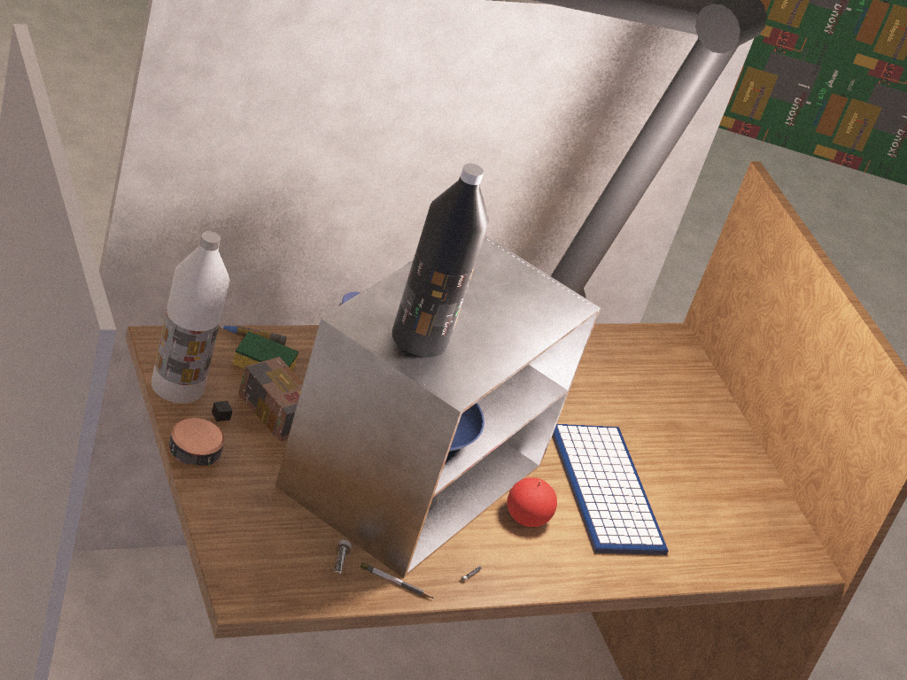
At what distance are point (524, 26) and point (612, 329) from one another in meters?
0.62

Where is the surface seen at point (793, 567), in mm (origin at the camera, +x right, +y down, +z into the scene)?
(571, 382, 3325)

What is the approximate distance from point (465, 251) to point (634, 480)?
718 mm

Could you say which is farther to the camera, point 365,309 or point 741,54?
point 741,54

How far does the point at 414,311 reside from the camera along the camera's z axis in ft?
9.50

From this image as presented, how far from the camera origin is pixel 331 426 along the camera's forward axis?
3.02 meters

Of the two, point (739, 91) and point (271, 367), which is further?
point (739, 91)

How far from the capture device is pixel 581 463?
3.37m

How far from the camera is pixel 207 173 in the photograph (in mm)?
3428

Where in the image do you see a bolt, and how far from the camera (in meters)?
(342,552), 3.054 meters

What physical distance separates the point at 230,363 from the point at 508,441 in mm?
491

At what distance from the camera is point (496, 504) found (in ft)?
10.68

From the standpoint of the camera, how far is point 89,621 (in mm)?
3808

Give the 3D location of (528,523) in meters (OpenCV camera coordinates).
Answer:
(0.121, 0.297, 3.202)

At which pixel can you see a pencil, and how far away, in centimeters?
(394,580), 304.9 centimeters

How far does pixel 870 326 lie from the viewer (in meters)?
3.27

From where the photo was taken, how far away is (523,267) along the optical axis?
3185mm

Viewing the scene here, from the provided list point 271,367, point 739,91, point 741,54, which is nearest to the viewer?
point 271,367

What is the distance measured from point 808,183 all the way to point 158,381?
9.989 ft
